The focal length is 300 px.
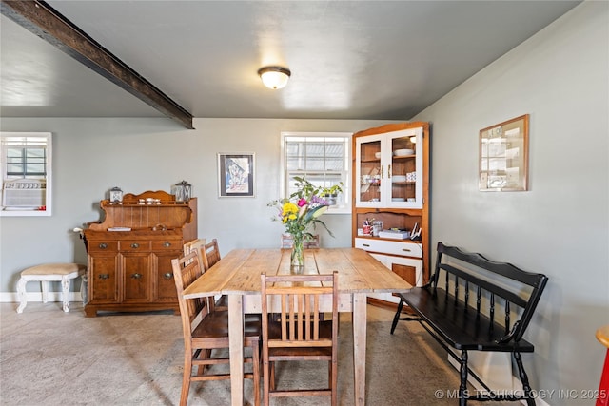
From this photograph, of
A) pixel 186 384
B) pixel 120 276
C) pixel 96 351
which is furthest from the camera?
pixel 120 276

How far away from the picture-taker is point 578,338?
1630mm

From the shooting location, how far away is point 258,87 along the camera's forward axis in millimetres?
2896

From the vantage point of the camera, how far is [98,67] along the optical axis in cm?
211

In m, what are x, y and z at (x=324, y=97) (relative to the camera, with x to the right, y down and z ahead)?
(0.20, -1.11, 3.19)

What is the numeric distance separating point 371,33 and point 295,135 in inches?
87.2

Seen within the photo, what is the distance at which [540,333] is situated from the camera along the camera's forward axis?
188 centimetres

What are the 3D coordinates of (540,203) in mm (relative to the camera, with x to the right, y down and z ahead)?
(1453, 0, 1868)

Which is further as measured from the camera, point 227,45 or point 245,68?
point 245,68

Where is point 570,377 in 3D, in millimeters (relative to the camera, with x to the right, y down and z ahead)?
(1472, 969, 1683)

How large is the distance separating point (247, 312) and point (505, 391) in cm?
174

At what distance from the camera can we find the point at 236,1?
159 cm

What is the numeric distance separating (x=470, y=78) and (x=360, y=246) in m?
2.15

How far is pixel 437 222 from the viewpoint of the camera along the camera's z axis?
3.34 m

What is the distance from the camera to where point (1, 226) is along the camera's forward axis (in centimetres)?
389

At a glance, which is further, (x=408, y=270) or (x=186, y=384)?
(x=408, y=270)

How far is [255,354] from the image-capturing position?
1863 millimetres

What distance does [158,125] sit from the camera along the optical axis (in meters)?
3.98

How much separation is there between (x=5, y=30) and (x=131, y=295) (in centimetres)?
265

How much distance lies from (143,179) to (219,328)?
9.09ft

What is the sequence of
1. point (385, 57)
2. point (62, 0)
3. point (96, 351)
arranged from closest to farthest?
point (62, 0), point (385, 57), point (96, 351)

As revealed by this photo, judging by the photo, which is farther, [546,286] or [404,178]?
[404,178]

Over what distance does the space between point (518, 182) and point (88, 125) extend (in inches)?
187
